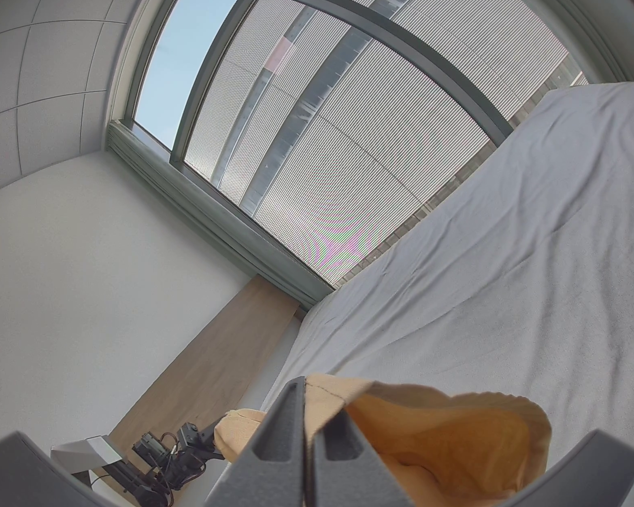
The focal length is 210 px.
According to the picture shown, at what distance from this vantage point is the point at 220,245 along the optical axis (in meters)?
1.467

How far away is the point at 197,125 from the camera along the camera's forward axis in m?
1.298

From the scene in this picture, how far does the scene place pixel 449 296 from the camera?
46.4cm

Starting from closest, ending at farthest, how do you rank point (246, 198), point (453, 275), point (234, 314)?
point (453, 275) < point (234, 314) < point (246, 198)

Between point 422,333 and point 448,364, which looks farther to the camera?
point 422,333

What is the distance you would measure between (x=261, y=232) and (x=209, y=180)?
60.4 centimetres

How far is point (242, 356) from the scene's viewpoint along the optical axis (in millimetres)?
1031

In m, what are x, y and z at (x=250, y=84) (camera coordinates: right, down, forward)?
(-0.400, -1.067, 1.077)

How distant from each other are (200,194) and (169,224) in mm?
377

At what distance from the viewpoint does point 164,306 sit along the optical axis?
999 mm

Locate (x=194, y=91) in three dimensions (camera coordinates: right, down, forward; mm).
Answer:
(-828, -1150, 1116)

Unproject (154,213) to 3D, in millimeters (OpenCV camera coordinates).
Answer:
(-1278, -341, 1370)

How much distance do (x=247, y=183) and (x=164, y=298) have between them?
0.928 meters

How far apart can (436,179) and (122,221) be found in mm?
2050

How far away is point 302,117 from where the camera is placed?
1.099 m

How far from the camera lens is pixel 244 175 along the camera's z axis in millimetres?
1367

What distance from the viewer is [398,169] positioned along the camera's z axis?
42.33 inches

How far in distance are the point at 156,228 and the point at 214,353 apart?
102.4 centimetres

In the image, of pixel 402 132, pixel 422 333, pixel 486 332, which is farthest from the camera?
pixel 402 132

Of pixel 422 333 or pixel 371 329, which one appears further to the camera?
pixel 371 329

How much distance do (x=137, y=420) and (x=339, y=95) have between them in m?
1.855

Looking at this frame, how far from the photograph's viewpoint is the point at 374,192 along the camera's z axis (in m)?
1.169

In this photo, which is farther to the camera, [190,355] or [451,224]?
[190,355]
